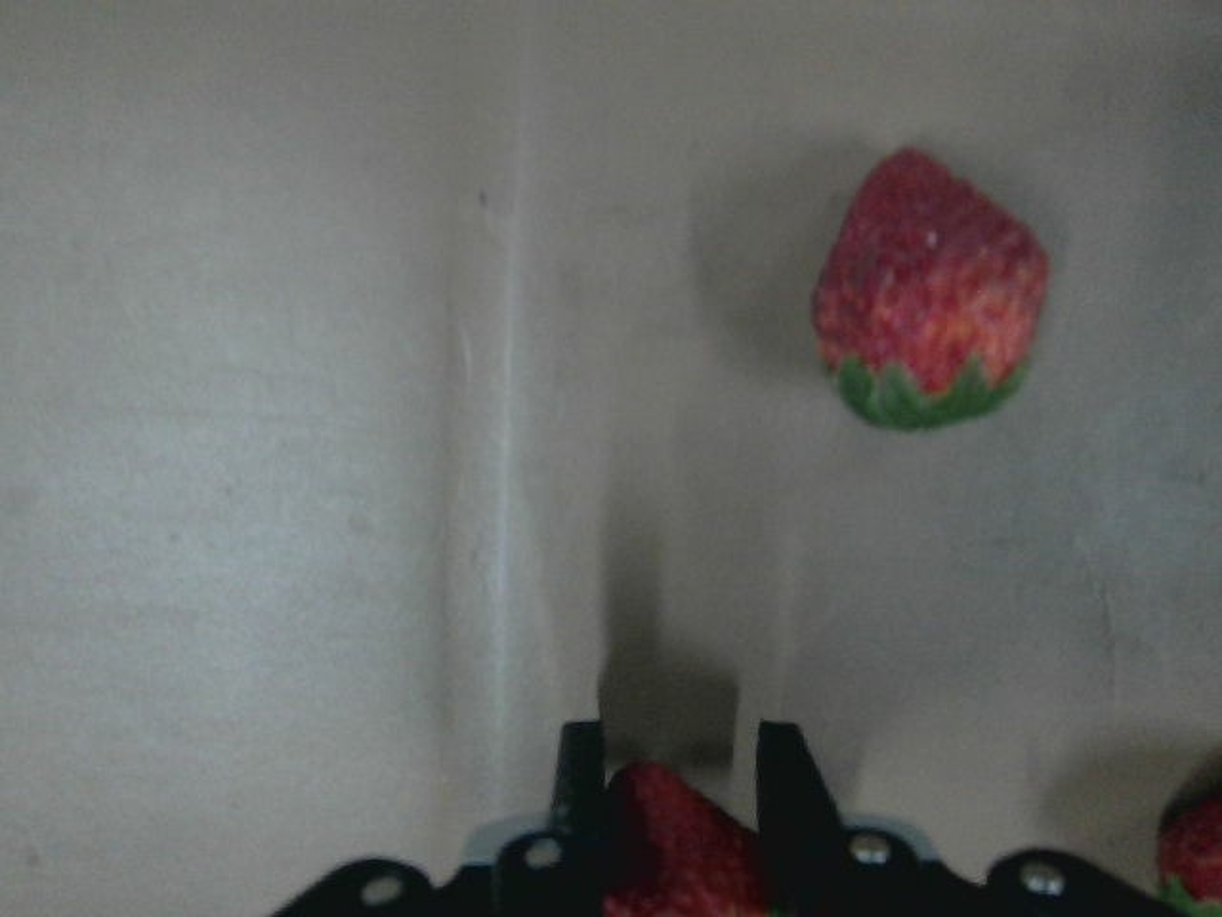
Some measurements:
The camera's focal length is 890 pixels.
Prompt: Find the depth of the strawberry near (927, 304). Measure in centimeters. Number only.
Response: 11.6

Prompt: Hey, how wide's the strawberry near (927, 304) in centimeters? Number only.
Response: 2.9

